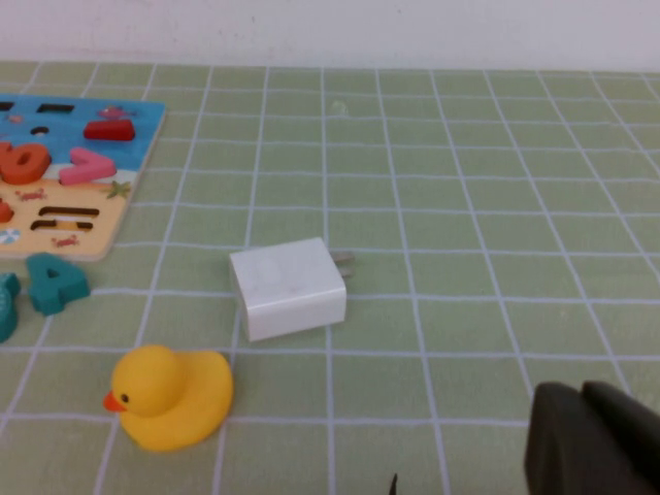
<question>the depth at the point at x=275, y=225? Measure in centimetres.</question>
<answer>42</answer>
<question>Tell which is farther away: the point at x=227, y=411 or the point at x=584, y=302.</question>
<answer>point at x=584, y=302</answer>
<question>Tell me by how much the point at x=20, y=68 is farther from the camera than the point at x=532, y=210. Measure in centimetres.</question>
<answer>12</answer>
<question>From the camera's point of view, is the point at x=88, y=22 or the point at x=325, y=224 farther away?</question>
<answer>point at x=88, y=22</answer>
